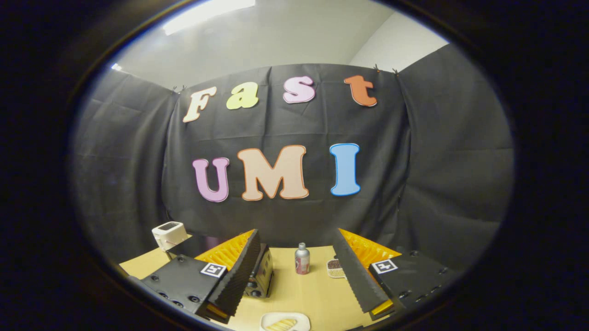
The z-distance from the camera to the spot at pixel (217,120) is 80.6 cm.
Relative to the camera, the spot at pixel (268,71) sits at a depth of 78.7 cm.
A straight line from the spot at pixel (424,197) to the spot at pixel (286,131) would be 86.6 cm long.
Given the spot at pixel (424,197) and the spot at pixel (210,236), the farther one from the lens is the spot at pixel (210,236).
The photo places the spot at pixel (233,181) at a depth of 79.4 cm.
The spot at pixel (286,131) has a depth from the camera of 77.7 cm.
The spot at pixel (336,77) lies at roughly 75.6 cm from the camera.
